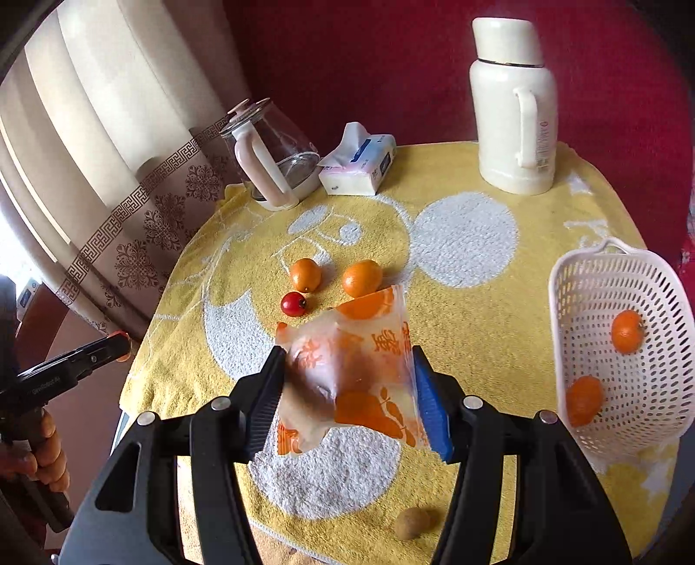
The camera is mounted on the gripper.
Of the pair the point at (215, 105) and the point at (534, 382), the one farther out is the point at (215, 105).
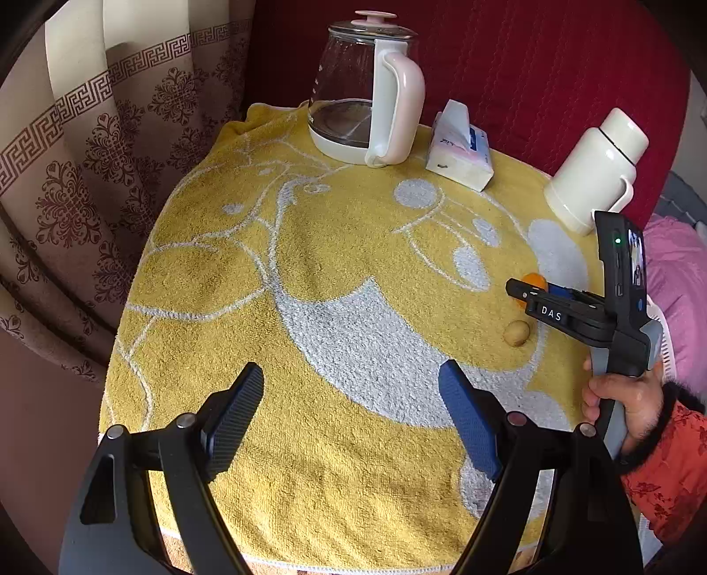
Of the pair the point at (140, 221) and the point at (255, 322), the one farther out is the point at (140, 221).
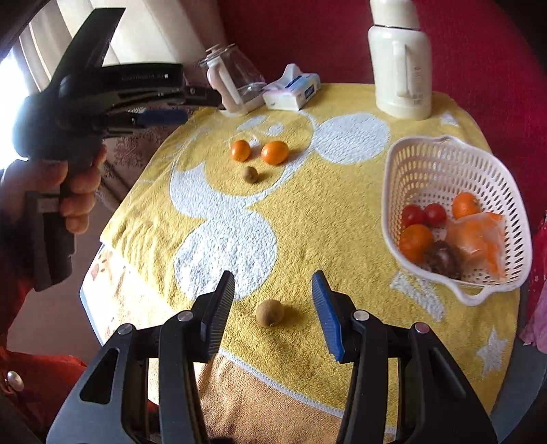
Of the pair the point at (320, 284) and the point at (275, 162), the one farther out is the point at (275, 162).
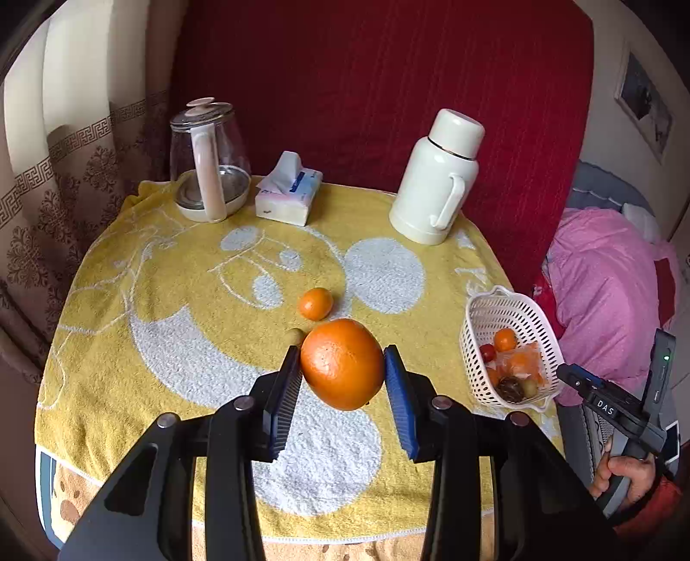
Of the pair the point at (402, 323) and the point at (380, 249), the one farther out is the point at (380, 249).
